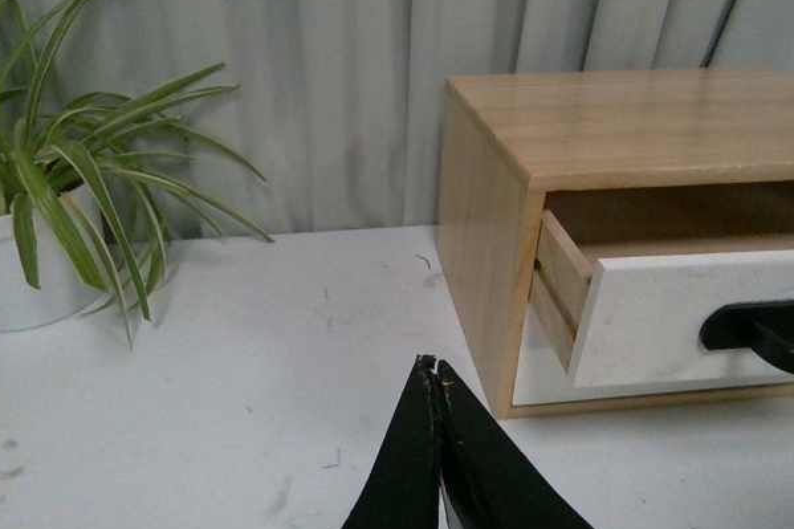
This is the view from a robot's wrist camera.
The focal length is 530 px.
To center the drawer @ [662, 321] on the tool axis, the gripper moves 5.4 in to the right and 3.7 in down.
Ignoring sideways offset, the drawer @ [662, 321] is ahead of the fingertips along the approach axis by 5.2 in.
